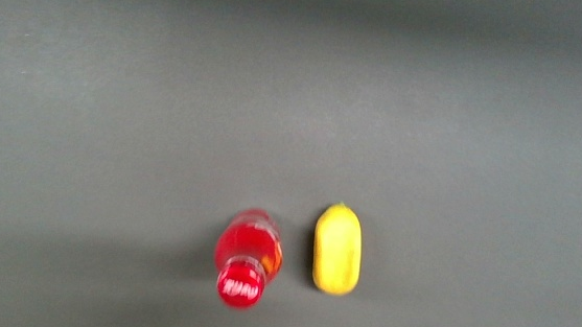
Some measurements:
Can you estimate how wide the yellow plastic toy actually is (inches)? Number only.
1.7

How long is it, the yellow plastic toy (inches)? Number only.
3.4

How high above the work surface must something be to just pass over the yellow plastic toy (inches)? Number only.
1.7

